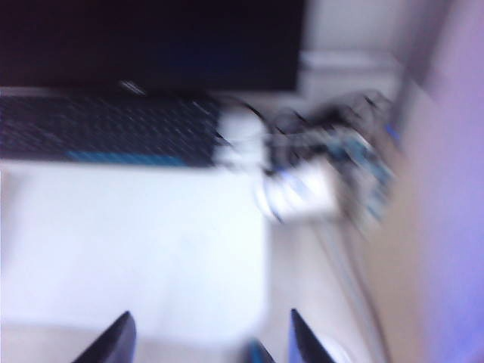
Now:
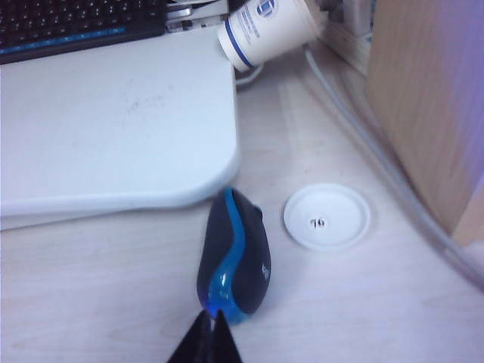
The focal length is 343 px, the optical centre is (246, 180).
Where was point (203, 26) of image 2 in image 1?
[243, 168]
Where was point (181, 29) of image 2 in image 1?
[224, 166]
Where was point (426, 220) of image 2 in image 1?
out of view
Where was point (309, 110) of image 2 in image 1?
[317, 260]
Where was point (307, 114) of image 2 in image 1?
[315, 263]
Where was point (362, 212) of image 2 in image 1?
out of view
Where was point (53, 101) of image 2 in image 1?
[118, 219]
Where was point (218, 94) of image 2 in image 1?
[253, 247]
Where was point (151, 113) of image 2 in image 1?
[200, 253]
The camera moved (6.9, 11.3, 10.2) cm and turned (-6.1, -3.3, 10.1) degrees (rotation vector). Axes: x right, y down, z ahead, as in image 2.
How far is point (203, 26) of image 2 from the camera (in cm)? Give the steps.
Match in image 1: (243, 168)
Lens distortion: small
Without the rotation = (243, 168) rotated by (6.1, 3.3, -10.1) degrees = (257, 130)
Disparity in y = 130 - 26 = 104 px
Pixels from centre = 130 - 180 = -50 px
Depth = (focal length * move down - pixels from centre * move ahead) / disparity = (343 * 11.3 - (-50) * 10.2) / 104 = (3875.9 - (-510)) / 104 = 4385.9 / 104 = 42.2 cm
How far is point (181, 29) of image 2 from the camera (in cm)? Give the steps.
Match in image 1: (224, 166)
Lens distortion: small
Without the rotation = (224, 166) rotated by (6.1, 3.3, -10.1) degrees = (238, 132)
Disparity in y = 132 - 29 = 103 px
Pixels from centre = 132 - 180 = -48 px
Depth = (focal length * move down - pixels from centre * move ahead) / disparity = (343 * 11.3 - (-48) * 10.2) / 103 = (3875.9 - (-489.6)) / 103 = 4365.5 / 103 = 42.4 cm
